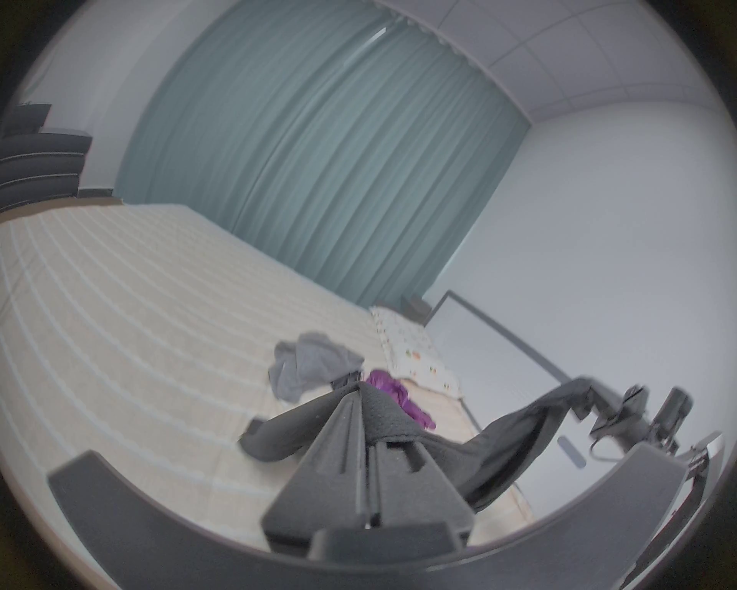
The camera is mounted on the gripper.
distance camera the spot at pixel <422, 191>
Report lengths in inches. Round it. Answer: 57 in
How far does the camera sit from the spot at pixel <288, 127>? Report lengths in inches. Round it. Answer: 45 in
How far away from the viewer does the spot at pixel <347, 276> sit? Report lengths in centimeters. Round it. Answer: 163 cm
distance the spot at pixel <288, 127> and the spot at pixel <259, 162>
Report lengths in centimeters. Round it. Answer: 34 cm
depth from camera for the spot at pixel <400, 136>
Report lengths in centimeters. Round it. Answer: 128 cm
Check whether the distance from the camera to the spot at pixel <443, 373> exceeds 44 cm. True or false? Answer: true
